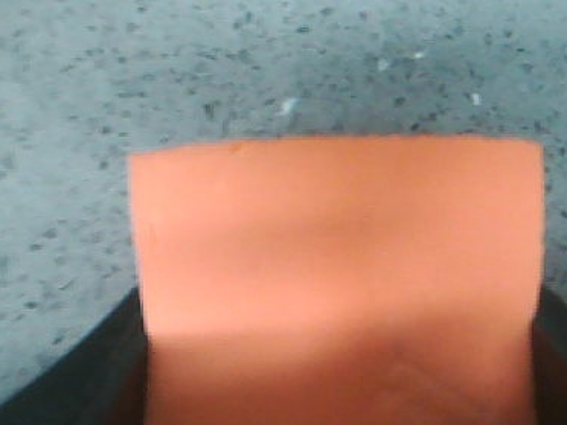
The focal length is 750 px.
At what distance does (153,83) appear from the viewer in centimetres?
17.1

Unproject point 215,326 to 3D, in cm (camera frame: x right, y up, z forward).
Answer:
(-0.9, -1.5, 10.1)

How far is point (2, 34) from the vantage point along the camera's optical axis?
0.17 m

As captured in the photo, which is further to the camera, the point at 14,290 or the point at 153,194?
the point at 14,290

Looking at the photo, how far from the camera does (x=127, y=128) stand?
169 mm

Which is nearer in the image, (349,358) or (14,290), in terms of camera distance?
(349,358)

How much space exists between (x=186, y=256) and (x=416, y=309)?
0.03 metres

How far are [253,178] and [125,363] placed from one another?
0.03m

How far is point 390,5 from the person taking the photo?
0.17 metres

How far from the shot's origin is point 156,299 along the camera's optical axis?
102mm

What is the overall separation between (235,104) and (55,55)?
4.2cm

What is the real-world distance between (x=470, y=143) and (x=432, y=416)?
3.8 centimetres

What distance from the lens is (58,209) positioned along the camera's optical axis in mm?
166

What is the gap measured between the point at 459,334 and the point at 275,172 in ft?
0.11

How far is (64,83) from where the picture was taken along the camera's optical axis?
0.563ft

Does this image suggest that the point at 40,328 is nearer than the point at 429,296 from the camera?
No

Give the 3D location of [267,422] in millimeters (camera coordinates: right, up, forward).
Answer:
(-2, -27, 99)

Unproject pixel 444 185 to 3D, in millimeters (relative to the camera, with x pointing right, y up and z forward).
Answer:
(23, 4, 104)

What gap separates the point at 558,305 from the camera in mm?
103

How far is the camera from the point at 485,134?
169 mm

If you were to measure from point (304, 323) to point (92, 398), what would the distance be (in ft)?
0.09
